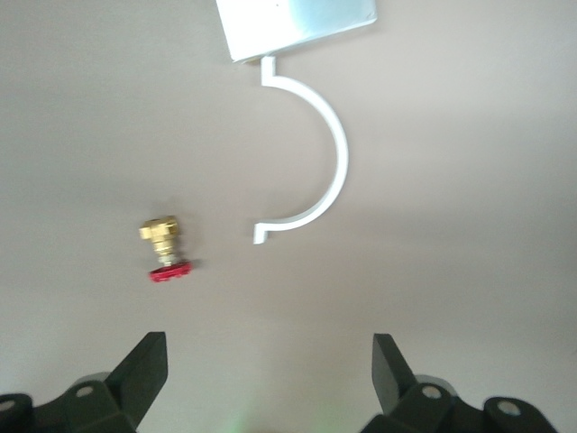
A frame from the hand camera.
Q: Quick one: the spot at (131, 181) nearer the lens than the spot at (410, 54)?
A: no
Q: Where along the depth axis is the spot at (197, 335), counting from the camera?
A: about 49.3cm
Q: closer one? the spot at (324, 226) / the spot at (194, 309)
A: the spot at (324, 226)
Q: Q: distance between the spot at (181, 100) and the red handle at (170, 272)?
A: about 19.6cm
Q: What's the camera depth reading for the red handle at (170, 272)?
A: about 41.5cm
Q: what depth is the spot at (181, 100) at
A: about 37.5cm
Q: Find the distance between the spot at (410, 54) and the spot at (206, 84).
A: about 20.7cm
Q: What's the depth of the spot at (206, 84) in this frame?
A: about 36.6cm
